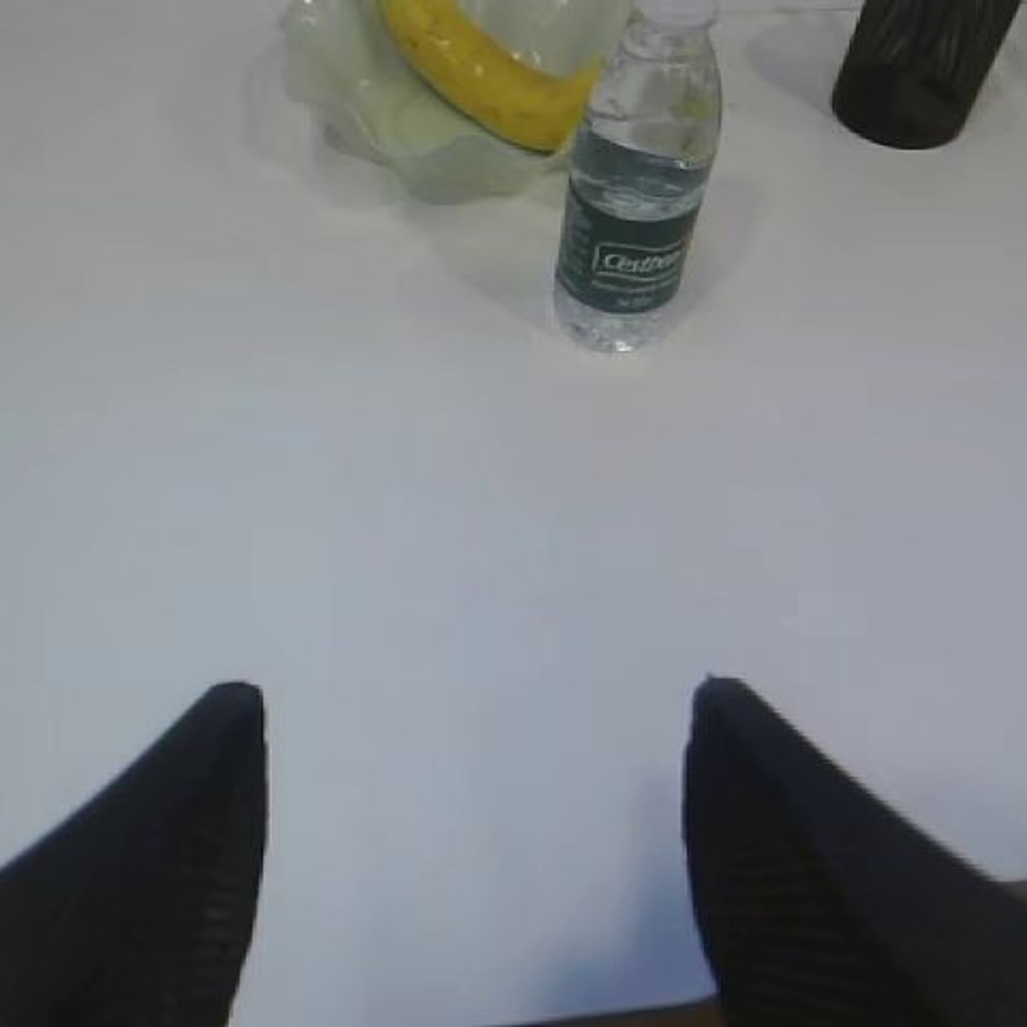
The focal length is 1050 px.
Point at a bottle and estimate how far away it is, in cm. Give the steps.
Pixel: (642, 148)
Edges: (572, 153), (703, 187)
Size in pixels = sqrt((703 - 572)^2 + (187 - 153)^2) = 135 px
Actual size ≈ 5.6 cm
Depth = focal length * actual size / size in pixels = 1050 * 5.6 / 135 = 43.6 cm
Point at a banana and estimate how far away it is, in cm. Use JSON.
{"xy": [525, 105], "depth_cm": 58.9}
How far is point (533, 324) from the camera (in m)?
0.523
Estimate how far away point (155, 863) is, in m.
0.082
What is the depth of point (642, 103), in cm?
42.0
